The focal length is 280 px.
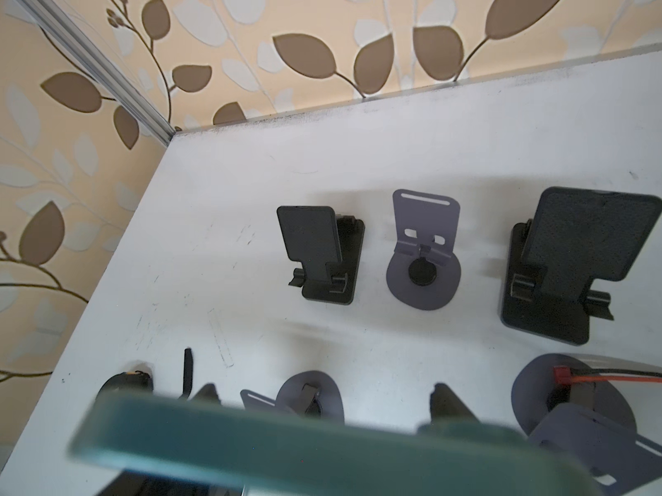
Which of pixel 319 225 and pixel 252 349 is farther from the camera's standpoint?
pixel 252 349

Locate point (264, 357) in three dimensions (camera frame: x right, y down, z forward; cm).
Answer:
(-8.5, 13.1, 35.9)

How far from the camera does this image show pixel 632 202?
0.196 meters

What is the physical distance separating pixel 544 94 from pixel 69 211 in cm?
83.8

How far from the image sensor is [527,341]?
0.925ft

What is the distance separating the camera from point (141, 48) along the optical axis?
0.525m

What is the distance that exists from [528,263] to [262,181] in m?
0.408

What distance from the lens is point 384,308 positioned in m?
0.338

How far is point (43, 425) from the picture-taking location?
0.423m

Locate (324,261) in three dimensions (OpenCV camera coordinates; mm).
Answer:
(-7, 13, 316)

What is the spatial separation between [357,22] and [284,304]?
418 mm

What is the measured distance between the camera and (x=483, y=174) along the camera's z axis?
1.218 feet

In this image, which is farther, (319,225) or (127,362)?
(127,362)

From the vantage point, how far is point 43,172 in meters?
0.496

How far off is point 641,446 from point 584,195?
0.152 meters

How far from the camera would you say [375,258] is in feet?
1.209

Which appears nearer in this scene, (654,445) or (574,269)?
(654,445)
